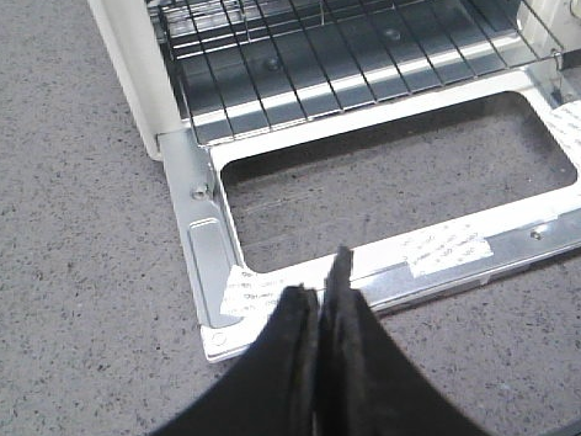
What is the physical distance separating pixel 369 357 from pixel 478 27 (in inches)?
16.63

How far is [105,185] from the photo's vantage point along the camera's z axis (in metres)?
0.44

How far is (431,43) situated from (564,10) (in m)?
0.09

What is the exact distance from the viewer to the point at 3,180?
17.81 inches

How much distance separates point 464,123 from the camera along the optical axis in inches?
17.80

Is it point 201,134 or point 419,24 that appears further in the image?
point 419,24

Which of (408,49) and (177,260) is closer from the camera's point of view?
(177,260)

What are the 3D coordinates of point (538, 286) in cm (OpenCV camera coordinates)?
(15.5, 4.3, 37.2)

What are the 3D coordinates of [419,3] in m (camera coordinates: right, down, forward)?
(0.105, -0.175, 0.482)

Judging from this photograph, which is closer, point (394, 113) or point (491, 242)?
point (491, 242)

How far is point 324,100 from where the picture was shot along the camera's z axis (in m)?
0.42

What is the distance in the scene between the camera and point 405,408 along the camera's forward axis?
0.08 metres

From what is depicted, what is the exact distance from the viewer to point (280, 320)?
108mm

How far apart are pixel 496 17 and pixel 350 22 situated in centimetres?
11.4

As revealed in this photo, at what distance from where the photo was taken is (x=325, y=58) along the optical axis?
1.452 feet

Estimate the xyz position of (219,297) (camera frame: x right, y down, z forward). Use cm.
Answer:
(-3.9, 4.4, 34.2)

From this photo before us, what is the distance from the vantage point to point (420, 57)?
0.43m

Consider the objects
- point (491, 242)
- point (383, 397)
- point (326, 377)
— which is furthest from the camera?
point (491, 242)

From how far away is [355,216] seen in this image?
0.41 meters

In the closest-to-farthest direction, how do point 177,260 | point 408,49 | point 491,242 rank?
1. point 491,242
2. point 177,260
3. point 408,49

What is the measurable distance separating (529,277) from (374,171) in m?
0.13

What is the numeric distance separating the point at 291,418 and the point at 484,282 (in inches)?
12.63

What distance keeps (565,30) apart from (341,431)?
42.8 cm
